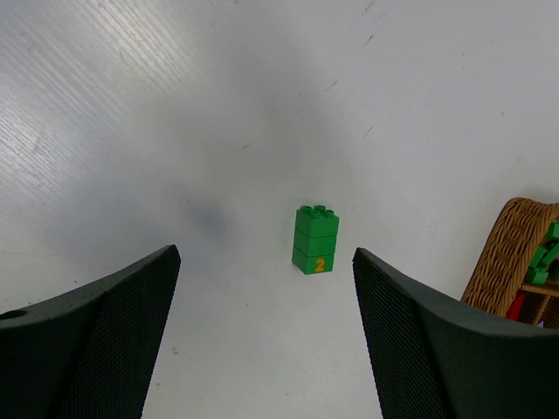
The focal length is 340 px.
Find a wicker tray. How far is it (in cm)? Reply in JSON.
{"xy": [522, 223], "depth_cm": 45.2}
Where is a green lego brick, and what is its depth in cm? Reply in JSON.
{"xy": [315, 264], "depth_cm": 33.0}
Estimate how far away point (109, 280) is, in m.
0.103
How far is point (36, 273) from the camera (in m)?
0.267
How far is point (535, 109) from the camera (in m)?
0.446
